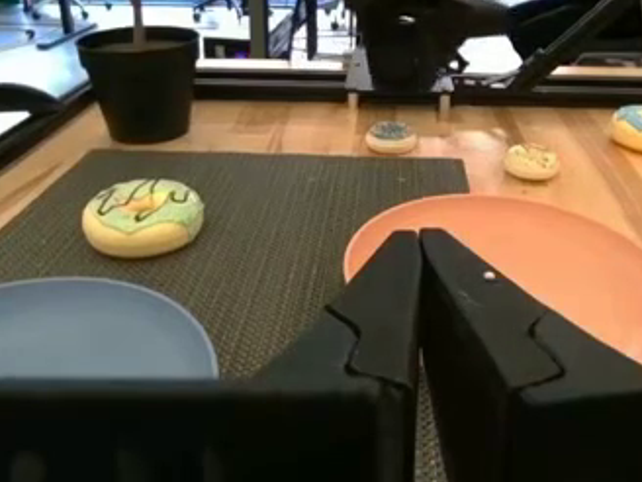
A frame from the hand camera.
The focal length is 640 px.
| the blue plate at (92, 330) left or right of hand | Left |
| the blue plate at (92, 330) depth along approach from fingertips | 0.178m |
